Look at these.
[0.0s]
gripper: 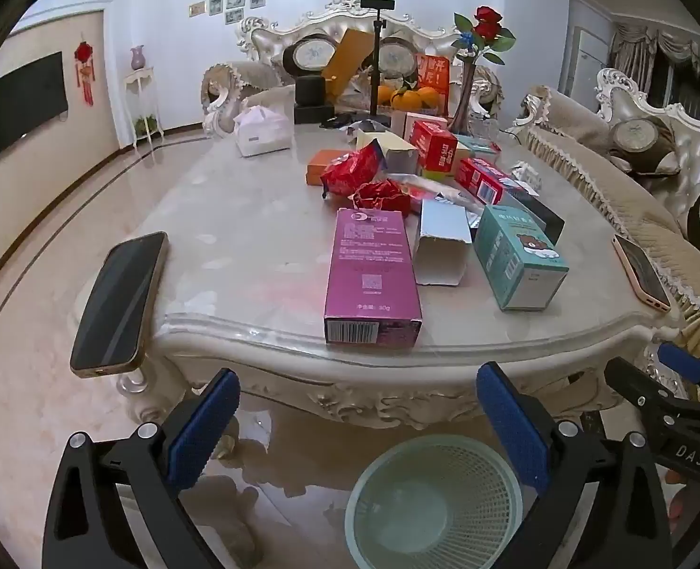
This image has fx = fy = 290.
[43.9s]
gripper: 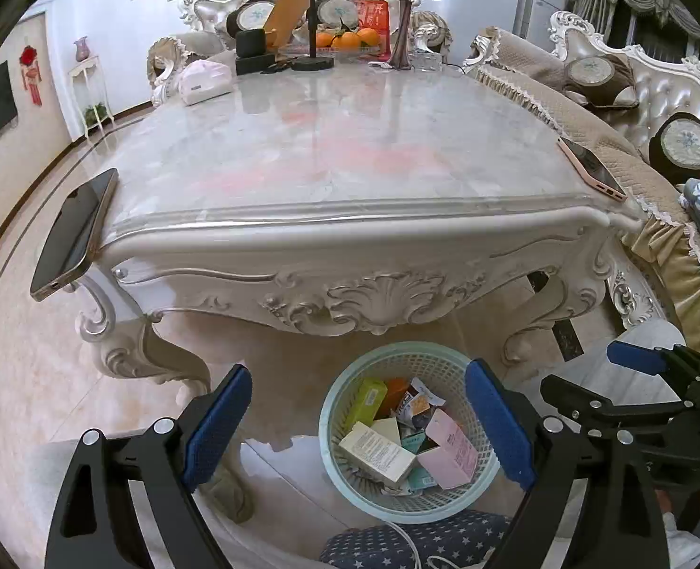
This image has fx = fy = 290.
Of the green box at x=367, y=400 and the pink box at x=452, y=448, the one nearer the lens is the pink box.
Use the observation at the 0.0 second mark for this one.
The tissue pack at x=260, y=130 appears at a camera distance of 43.0 centimeters.
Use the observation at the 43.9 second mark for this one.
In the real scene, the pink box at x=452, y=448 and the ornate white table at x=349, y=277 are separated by 25.5 centimeters, point to point.
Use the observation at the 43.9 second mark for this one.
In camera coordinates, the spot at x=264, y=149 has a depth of 24.2 centimeters.
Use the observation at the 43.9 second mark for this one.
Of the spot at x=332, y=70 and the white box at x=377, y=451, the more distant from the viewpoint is the spot at x=332, y=70.
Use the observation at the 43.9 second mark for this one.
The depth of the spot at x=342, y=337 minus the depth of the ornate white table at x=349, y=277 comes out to 39.2 centimeters.
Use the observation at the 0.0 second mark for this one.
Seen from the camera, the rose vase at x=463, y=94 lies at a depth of 53.9 centimeters.
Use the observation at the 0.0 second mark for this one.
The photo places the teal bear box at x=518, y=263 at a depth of 17.9 centimeters.
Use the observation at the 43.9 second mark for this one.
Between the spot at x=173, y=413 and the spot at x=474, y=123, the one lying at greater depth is the spot at x=173, y=413.
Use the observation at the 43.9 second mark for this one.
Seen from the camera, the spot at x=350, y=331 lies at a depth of 33.8 centimeters.
